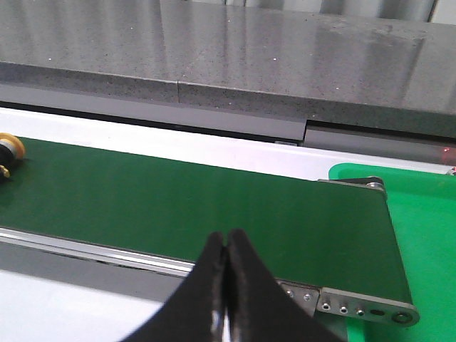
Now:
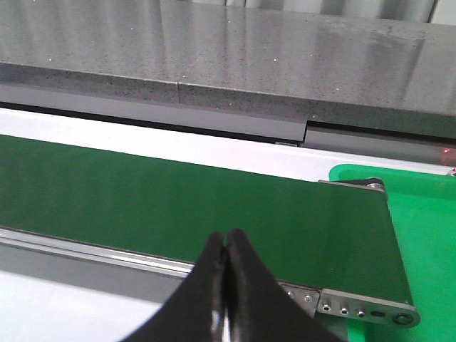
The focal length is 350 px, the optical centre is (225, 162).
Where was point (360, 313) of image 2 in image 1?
[360, 311]
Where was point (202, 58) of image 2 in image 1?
[202, 58]
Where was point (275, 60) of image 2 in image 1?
[275, 59]
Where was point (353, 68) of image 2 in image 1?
[353, 67]
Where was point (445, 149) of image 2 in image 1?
[445, 149]
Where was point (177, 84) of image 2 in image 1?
[176, 83]
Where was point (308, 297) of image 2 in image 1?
[307, 296]
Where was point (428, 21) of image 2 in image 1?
[428, 21]
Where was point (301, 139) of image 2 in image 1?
[300, 138]
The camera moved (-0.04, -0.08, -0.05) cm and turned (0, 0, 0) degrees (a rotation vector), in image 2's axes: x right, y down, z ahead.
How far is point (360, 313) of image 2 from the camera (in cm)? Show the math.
In image 1: (360, 311)
Lens distortion: small
Corrected for the turn = (360, 311) rotated by (0, 0, 0) degrees = (360, 311)
Disparity in y = 311 - 313 = -2 px, too small to triangulate
Depth ~ 29.7 cm
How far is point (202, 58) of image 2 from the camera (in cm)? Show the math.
In image 1: (202, 58)
Lens distortion: small
Corrected for the turn = (202, 58) rotated by (0, 0, 0) degrees = (202, 58)
Disparity in x = 202 - 202 = 0 px, too small to triangulate
Depth ~ 68.9 cm
